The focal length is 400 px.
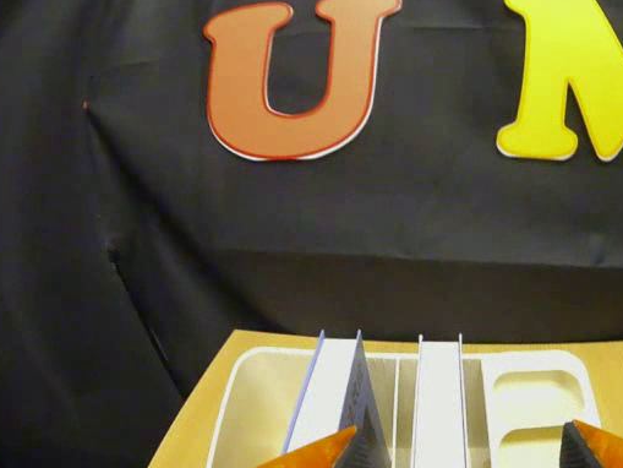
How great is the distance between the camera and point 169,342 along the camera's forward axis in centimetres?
83.8

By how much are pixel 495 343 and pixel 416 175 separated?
336mm

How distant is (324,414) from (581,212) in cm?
45.7

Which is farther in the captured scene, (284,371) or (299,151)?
(299,151)

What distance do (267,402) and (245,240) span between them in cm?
34.1

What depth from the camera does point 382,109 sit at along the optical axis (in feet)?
1.691

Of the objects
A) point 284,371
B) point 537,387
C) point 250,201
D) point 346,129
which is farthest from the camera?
point 250,201

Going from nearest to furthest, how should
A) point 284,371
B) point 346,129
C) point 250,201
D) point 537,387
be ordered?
point 537,387 → point 284,371 → point 346,129 → point 250,201

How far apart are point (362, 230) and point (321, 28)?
359 millimetres

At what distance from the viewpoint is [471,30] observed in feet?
1.430

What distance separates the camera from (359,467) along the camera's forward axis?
4.89 inches

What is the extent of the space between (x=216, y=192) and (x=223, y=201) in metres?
0.022

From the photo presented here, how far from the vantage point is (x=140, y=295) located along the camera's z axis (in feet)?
2.560

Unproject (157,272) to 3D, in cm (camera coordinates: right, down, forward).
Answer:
(-32.9, 7.7, 76.1)

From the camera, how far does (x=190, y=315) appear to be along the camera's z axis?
0.781 meters

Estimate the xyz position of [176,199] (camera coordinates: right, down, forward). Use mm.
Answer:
(-256, -74, 689)

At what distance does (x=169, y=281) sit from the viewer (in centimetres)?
76.1

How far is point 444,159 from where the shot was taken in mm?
499

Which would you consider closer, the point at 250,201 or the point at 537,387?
the point at 537,387

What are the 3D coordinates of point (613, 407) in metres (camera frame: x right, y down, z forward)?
(0.382, 0.270, 0.350)

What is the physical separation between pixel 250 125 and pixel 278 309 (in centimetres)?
35.3

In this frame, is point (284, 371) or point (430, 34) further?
point (430, 34)

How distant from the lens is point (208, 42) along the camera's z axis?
1.913ft
